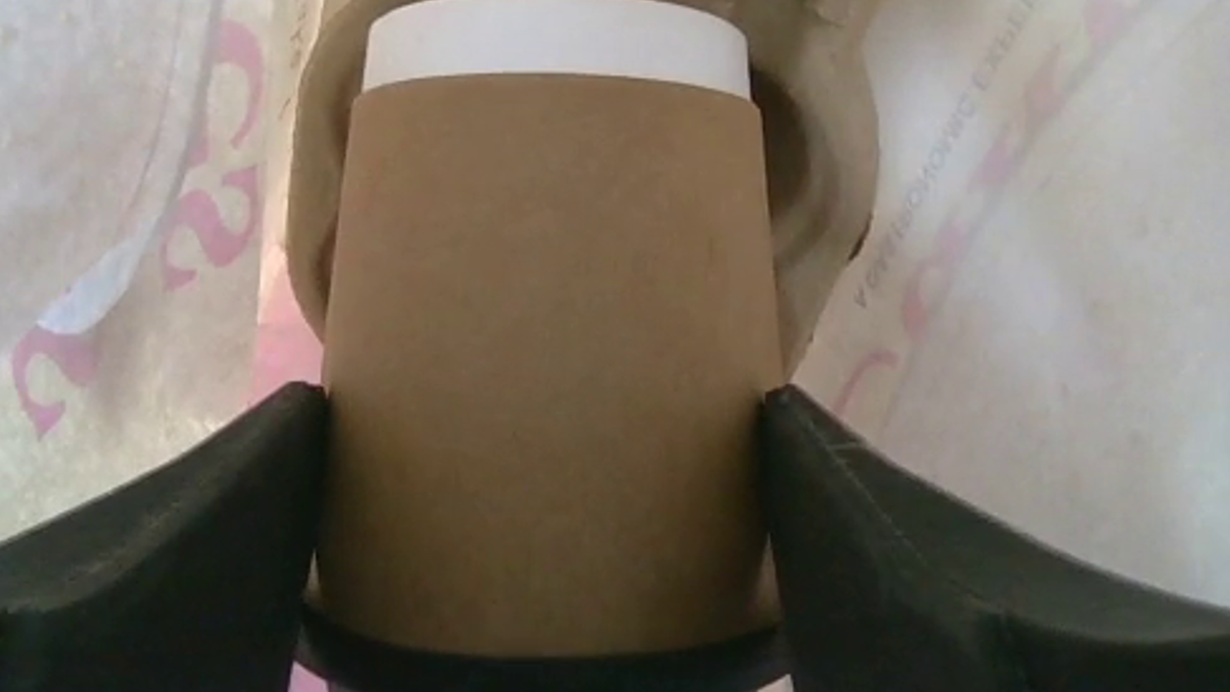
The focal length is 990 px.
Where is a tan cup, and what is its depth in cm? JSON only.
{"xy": [551, 339], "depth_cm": 11.6}
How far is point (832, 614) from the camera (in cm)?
10.5
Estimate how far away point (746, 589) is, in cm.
12.2
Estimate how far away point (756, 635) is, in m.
0.122
